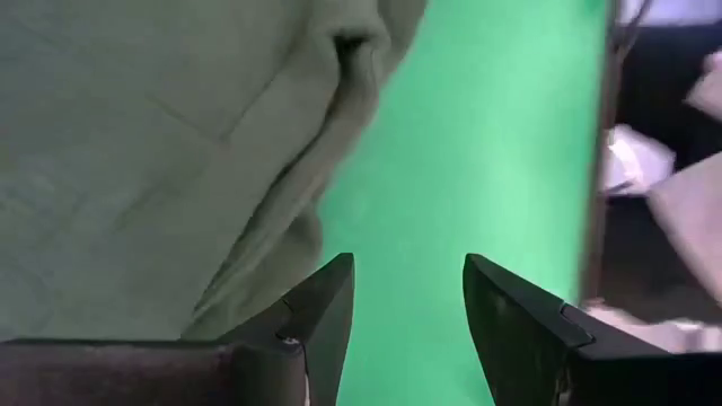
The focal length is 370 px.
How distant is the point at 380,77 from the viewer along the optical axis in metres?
0.234

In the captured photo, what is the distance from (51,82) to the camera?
17.7cm

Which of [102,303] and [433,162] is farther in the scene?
[433,162]

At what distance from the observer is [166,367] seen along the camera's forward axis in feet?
0.118

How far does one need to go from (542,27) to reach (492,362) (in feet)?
0.966

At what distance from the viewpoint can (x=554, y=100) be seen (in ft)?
0.967

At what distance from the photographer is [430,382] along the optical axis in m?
0.259

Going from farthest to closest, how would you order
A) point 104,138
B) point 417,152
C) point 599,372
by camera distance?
point 417,152 → point 104,138 → point 599,372

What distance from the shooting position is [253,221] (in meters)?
0.211

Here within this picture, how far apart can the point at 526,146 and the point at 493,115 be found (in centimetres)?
3.8

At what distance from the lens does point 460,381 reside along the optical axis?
0.269 metres

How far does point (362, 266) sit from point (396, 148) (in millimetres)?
82

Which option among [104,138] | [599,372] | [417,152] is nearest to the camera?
[599,372]

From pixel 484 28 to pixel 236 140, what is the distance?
198mm

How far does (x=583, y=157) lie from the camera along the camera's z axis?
1.005 feet

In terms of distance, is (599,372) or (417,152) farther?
(417,152)

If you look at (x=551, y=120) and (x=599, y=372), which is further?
(x=551, y=120)

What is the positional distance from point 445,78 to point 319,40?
93 mm

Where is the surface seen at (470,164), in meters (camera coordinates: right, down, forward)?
(0.079, -0.032, 0.269)

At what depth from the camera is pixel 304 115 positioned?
0.713 feet

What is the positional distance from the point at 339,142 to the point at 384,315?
11.8cm

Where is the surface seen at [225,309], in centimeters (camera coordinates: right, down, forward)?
(-7.9, 5.8, 20.8)

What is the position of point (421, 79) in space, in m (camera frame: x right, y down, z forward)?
(0.040, -0.089, 0.253)
